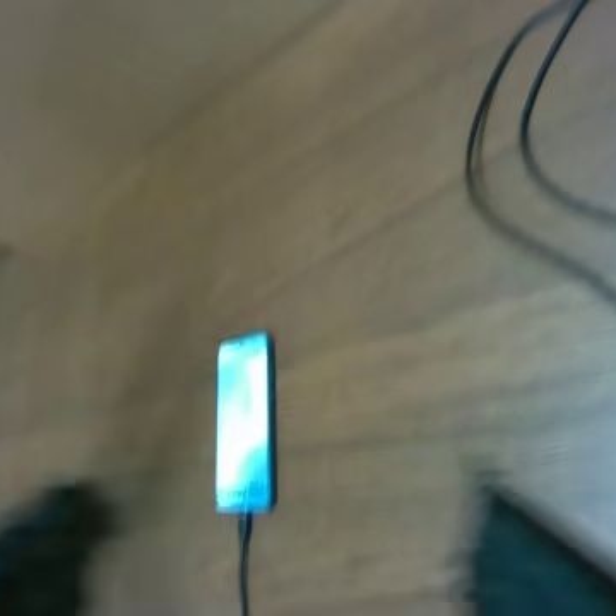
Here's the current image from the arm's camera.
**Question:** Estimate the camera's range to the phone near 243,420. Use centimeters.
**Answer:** It's about 52.2 cm away.

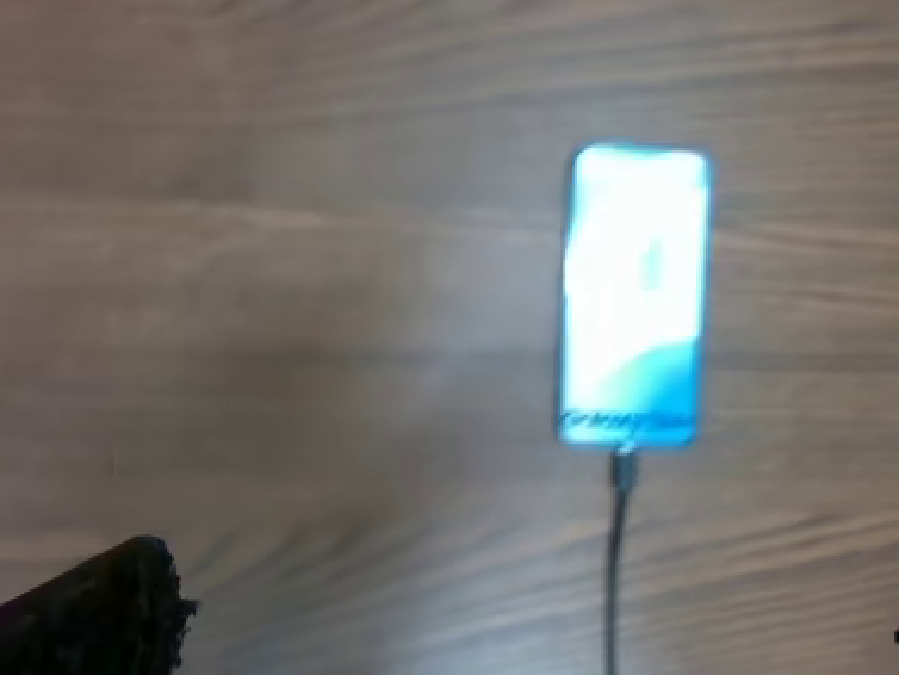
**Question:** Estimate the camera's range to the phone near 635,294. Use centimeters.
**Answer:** It's about 41.4 cm away.

